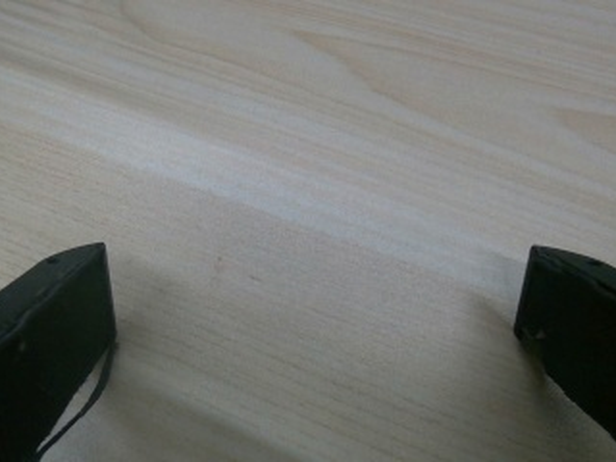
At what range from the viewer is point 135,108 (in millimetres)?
127

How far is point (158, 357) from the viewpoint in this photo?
9.4 cm

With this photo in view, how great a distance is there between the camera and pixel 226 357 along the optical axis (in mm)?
95

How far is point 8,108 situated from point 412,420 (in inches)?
5.69

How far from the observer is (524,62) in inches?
5.74

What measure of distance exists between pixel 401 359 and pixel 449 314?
0.02 meters

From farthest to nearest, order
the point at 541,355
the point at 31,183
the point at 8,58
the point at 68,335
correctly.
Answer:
1. the point at 8,58
2. the point at 31,183
3. the point at 541,355
4. the point at 68,335

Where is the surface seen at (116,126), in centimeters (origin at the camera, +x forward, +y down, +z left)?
(12.3, -3.2, 5.8)

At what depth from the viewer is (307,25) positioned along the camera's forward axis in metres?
0.15

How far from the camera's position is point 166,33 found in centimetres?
14.3

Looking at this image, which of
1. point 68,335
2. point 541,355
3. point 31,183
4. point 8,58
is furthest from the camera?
point 8,58

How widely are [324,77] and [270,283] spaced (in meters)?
0.07

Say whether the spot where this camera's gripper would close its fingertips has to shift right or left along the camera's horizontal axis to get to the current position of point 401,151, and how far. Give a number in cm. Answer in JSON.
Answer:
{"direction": "right", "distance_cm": 2.7}

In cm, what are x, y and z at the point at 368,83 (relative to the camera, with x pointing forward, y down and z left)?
(13.7, -4.8, -1.9)

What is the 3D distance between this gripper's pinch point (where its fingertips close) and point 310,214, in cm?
1.1

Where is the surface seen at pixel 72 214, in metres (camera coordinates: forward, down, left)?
(0.109, -0.004, 0.064)

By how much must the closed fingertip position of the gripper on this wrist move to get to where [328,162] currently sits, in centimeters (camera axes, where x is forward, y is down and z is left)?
(0.9, -2.6, -0.5)

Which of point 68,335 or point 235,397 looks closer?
point 68,335

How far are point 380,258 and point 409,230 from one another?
0.039 ft

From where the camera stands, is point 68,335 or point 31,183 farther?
point 31,183

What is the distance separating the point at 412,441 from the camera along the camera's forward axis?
0.09 meters

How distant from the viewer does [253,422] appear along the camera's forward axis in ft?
0.29

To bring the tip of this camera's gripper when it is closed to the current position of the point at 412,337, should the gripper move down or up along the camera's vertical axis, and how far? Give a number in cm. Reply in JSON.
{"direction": "down", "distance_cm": 1.9}

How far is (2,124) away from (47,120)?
14mm

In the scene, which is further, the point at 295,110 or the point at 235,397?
the point at 295,110

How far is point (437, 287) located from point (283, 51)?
9.2 centimetres

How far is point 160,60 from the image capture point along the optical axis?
137 mm
